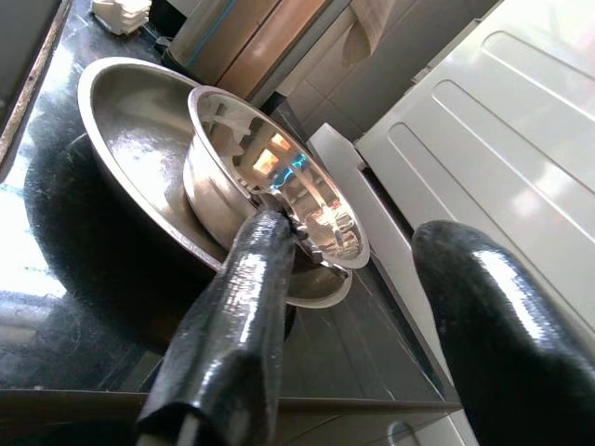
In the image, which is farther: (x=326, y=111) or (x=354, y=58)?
(x=326, y=111)

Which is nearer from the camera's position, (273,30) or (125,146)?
(125,146)

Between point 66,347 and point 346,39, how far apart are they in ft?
1.728

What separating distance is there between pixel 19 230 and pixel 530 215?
1.451ft

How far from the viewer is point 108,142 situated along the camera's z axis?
198 mm

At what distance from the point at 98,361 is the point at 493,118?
19.32 inches

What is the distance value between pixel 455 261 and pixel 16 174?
6.45 inches

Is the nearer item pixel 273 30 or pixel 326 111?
pixel 273 30

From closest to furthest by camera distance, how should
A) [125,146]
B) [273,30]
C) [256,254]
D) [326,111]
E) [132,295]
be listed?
[256,254] → [132,295] → [125,146] → [273,30] → [326,111]

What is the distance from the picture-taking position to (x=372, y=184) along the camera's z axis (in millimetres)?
566

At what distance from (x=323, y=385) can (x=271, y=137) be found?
0.590ft

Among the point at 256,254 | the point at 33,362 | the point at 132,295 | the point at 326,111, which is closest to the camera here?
the point at 256,254

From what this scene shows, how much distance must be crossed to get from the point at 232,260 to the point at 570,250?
410 millimetres

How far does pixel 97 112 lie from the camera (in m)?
0.186

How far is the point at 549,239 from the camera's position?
379 mm

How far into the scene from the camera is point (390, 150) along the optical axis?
0.548 m

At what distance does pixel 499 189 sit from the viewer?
427 millimetres

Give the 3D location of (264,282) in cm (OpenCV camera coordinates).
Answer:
(-0.6, 1.1, 6.6)

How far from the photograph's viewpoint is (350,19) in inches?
19.56

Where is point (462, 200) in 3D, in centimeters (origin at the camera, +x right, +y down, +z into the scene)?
(20.3, -2.3, 45.0)

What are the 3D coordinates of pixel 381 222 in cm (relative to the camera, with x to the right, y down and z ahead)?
(11.7, 0.5, 51.1)

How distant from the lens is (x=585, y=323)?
339 millimetres

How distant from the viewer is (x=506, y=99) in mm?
457
